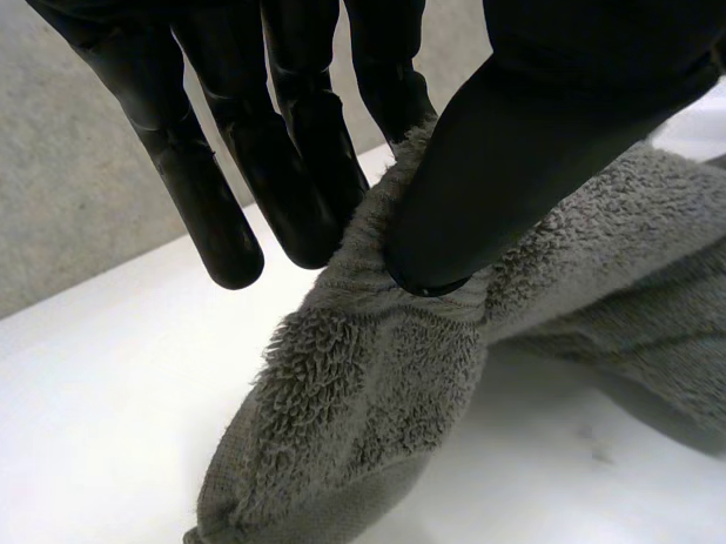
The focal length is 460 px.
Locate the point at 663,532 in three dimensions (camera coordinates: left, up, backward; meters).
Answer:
(-0.196, -0.171, -0.297)

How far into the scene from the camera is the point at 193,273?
637 millimetres

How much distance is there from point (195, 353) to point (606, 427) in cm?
40.1

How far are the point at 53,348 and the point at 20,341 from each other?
0.070m

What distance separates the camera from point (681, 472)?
32.3cm

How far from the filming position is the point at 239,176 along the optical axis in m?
0.760

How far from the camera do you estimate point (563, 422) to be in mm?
368

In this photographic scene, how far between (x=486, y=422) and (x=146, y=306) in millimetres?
444

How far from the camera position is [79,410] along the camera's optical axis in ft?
1.496

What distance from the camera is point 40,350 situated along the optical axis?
0.556m

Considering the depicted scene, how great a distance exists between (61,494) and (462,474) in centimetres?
32.8

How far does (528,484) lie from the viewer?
334 mm

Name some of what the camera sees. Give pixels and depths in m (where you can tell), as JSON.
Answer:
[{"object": "terry cloth", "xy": [378, 388]}, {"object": "counter", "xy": [86, 388], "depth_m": 0.482}]

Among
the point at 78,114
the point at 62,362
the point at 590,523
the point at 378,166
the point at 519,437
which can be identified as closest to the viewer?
the point at 590,523

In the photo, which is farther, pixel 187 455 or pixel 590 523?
pixel 187 455

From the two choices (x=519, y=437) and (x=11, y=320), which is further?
(x=11, y=320)

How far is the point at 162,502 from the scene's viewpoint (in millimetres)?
361

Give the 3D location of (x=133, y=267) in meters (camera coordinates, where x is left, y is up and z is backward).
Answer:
(0.343, 0.007, -0.689)
